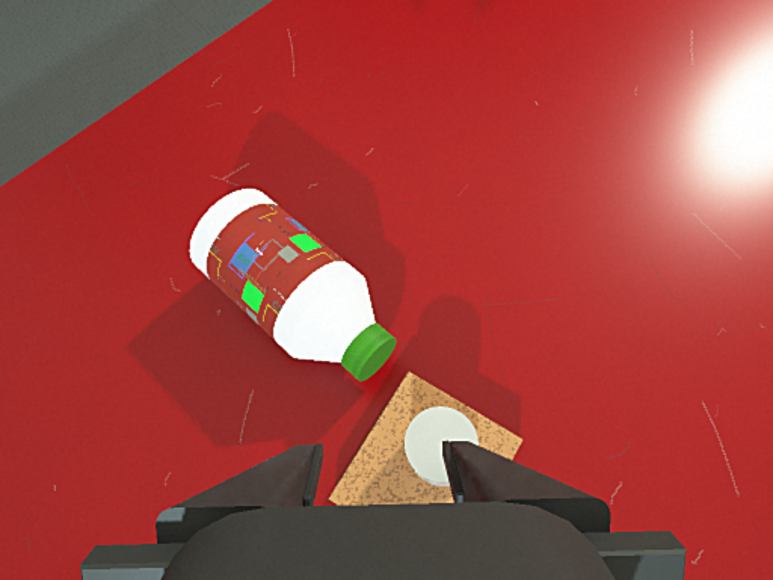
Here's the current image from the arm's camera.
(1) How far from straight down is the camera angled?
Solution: 23 degrees
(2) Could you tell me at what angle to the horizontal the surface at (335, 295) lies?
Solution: 38 degrees
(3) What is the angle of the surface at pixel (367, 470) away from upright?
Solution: 90 degrees
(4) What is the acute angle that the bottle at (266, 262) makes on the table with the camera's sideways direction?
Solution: 43 degrees
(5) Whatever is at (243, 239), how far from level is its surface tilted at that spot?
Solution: 5 degrees
